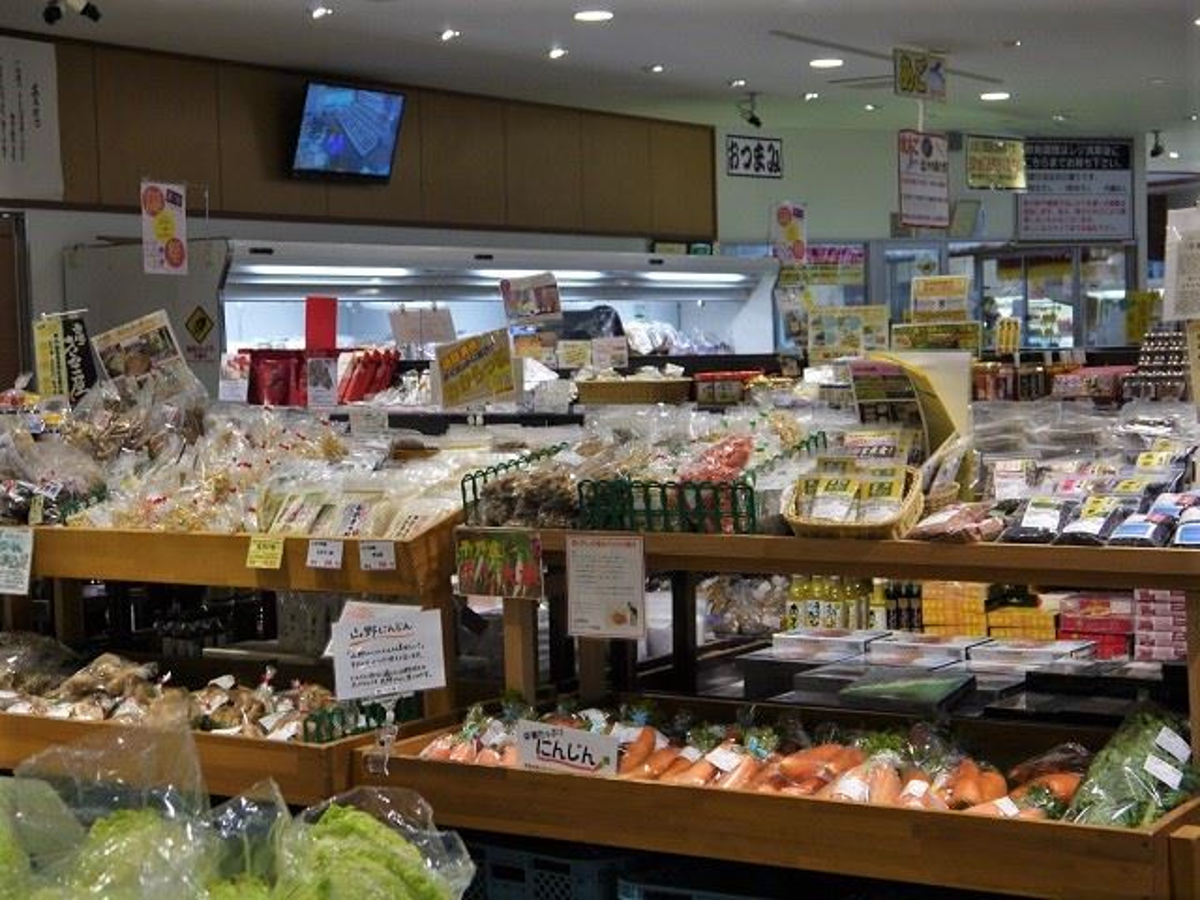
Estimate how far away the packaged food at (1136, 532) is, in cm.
430.9
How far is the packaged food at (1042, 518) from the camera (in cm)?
443.8
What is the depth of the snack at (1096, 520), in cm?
438.7
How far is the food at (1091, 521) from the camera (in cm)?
438.7
